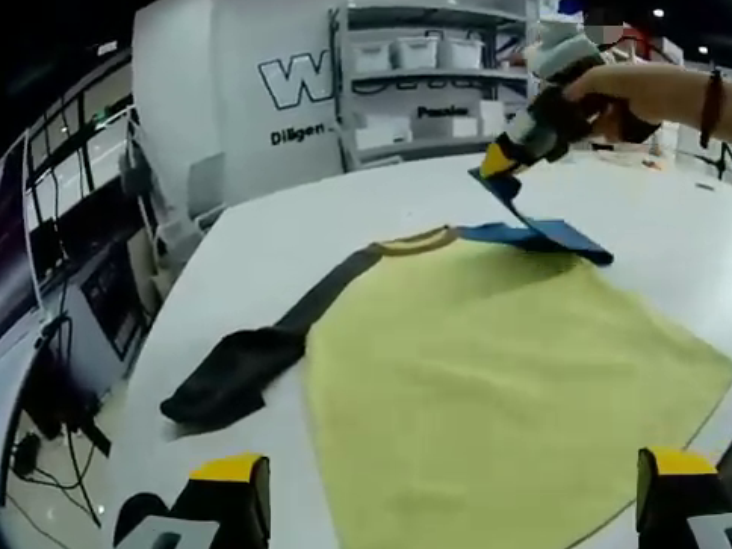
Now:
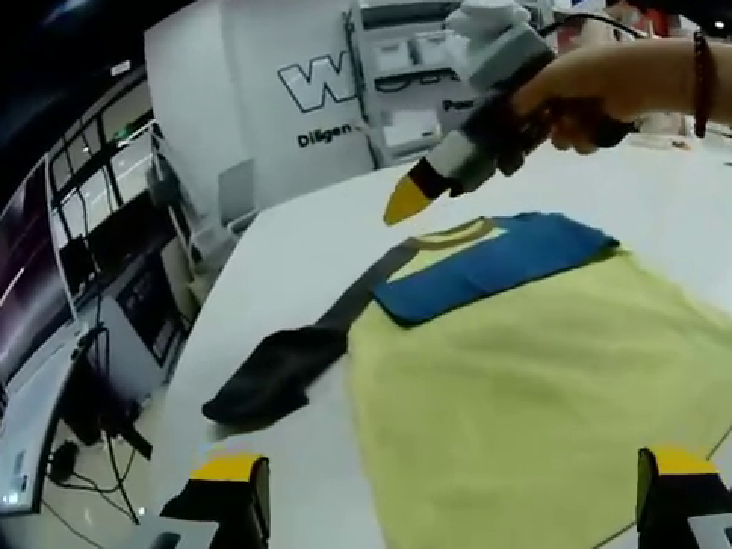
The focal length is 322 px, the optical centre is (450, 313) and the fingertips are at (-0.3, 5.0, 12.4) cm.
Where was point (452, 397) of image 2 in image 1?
[411, 403]
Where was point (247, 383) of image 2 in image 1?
[205, 382]
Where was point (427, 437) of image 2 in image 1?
[384, 442]
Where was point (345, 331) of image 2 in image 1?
[304, 334]
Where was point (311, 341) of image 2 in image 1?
[270, 343]
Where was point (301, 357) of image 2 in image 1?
[260, 358]
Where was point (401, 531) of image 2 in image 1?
[357, 536]
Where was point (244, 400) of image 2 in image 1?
[201, 399]
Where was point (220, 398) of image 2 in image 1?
[178, 396]
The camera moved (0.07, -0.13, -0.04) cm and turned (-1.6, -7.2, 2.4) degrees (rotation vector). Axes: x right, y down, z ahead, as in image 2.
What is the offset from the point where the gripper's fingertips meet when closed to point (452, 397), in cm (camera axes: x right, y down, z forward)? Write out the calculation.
In image 1: (411, 403)
Lens distortion: small
Without the rotation = (411, 403) rotated by (1.6, 7.2, -2.4) degrees = (455, 394)
Shift in x = 455 - 452 = 3 px, too small to triangulate
Depth ~ 23.8 cm
Right of the camera = (x - centre x) * depth / focal length = (452 - 450) * 23.8 / 322 = 0.1 cm
Down from the camera = (y - centre y) * depth / focal length = (397 - 313) * 23.8 / 322 = 6.2 cm
From the fingertips = (right, down, depth) - fingertips = (0.1, 6.2, 23.8) - (-0.3, 5.0, 12.4) = (0.4, 1.2, 11.4) cm
Would closing now pinch that exact spot? no
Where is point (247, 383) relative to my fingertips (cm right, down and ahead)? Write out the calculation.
In image 1: (205, 382)
Lens distortion: too large to triangulate
Depth ~ 25.0 cm
Right of the camera ~ -18.8 cm
Down from the camera ~ 6.5 cm
From the fingertips = (right, down, depth) - fingertips = (-18.8, 6.5, 25.0) - (-0.3, 5.0, 12.4) = (-18.5, 1.5, 12.6) cm
Would closing now pinch that exact spot? no
